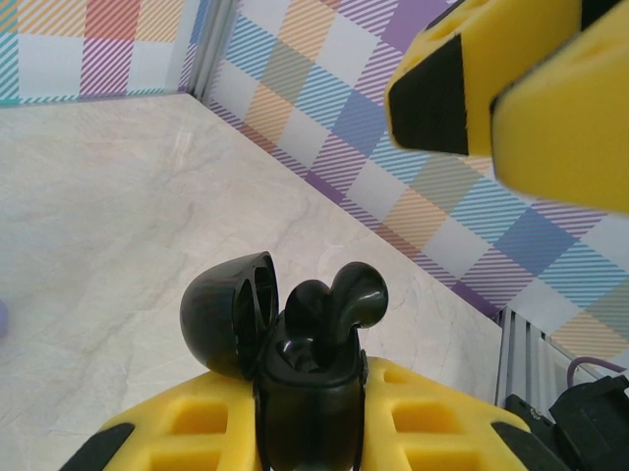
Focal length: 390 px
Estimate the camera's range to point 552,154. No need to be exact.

It's 0.05 meters away.

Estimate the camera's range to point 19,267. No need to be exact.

It's 0.34 meters away.

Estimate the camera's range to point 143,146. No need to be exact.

It's 0.55 meters away.

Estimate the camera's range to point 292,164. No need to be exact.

It's 0.78 meters away.

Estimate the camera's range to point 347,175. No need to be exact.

It's 0.74 meters away.

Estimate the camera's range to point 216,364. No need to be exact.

It's 0.07 meters away.

